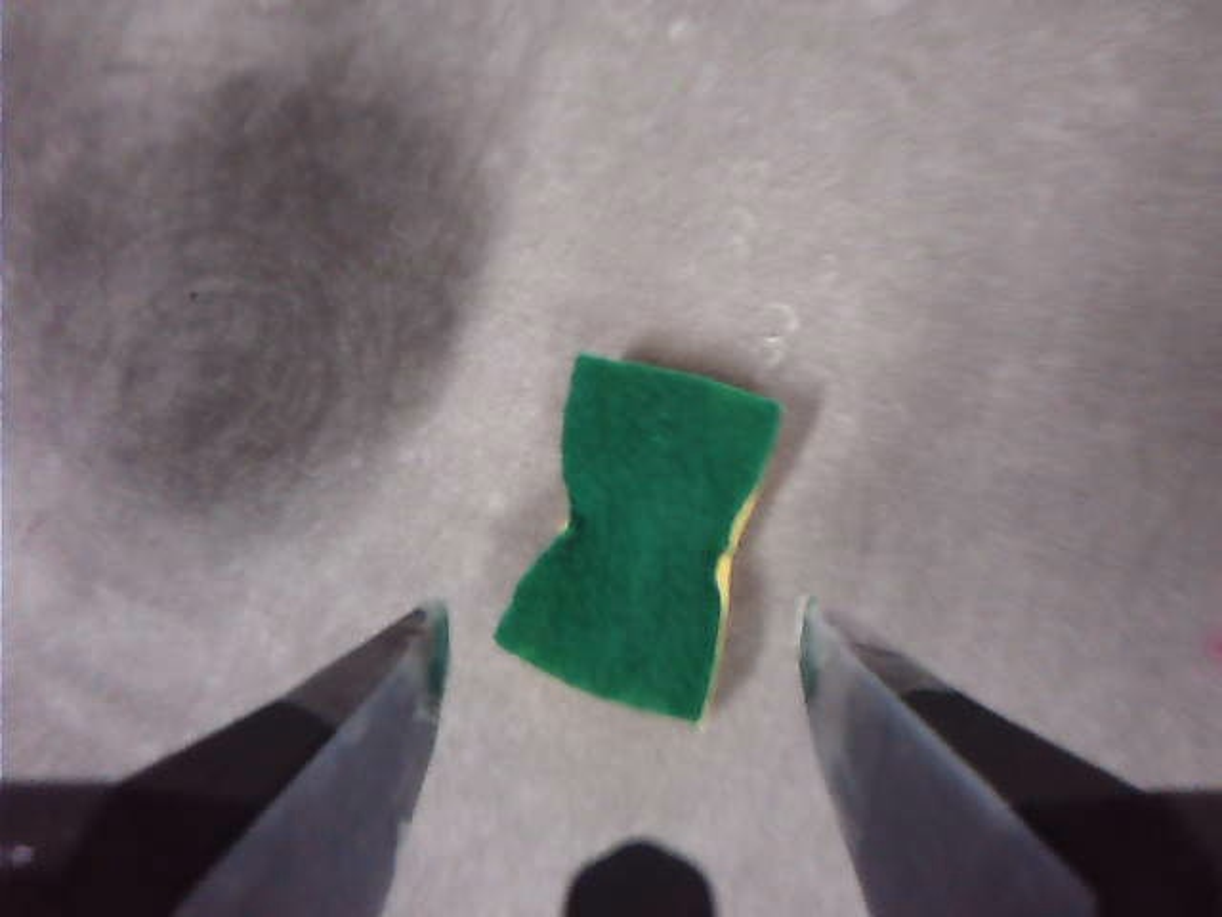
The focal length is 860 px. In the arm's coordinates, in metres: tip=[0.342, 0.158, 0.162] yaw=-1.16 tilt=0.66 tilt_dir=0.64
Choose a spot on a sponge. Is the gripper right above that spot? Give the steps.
Sponge: at (648, 537)
Spot straight below the gripper: (703, 658)
Error right in the picture ≈ -0.014 m
Error up in the picture ≈ 0.035 m
Picture right, in the arm's axes = (cos(yaw), sin(yaw)) = (cos(-1.16), sin(-1.16)) = (0.399, -0.917)
Picture up, in the arm's axes = (-sin(yaw), cos(yaw)) = (0.917, 0.399)
Move = error right · picture right + error up · picture up = -0.014 · (0.399, -0.917) + 0.035 · (0.917, 0.399) = (0.027, 0.027) m
Target = tip + move = (0.342, 0.158) + (0.027, 0.027) = (0.369, 0.185) m
Length of the move = √(0.027² + 0.027²) = 0.038 m
Lined up (within 0.02 m)? 0.038 ≥ 0.02, so no
